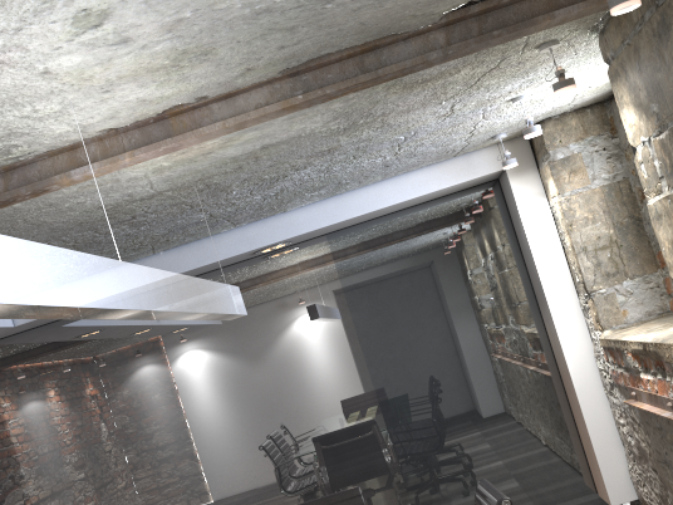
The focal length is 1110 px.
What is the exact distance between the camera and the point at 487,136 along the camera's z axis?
213 inches

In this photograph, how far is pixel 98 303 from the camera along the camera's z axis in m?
2.13

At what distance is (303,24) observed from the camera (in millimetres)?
2617

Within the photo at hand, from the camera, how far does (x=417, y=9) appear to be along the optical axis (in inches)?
110

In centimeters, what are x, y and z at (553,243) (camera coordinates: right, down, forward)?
(111, -5, 572)

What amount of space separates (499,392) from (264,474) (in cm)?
138

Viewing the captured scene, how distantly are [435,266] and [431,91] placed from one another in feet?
7.76

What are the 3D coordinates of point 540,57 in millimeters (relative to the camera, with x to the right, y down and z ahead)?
(701, -667, 3890)

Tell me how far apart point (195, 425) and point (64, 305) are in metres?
4.37

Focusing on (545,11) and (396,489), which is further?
(396,489)

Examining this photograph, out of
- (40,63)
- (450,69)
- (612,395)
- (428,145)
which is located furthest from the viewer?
(612,395)

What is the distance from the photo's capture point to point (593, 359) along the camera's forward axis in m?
5.68

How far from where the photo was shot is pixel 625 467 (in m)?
5.63

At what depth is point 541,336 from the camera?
6.08 meters

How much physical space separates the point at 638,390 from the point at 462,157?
5.39ft

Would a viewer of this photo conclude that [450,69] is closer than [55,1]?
No

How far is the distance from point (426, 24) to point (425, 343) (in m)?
3.34

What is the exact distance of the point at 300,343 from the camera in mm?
6171

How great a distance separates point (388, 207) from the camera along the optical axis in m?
5.85

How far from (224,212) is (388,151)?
826 mm

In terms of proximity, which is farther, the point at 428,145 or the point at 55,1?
the point at 428,145

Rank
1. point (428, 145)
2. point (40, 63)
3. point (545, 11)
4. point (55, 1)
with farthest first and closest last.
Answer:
point (428, 145), point (545, 11), point (40, 63), point (55, 1)

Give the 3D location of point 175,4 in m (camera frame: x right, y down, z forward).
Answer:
(-0.31, -0.48, 2.21)
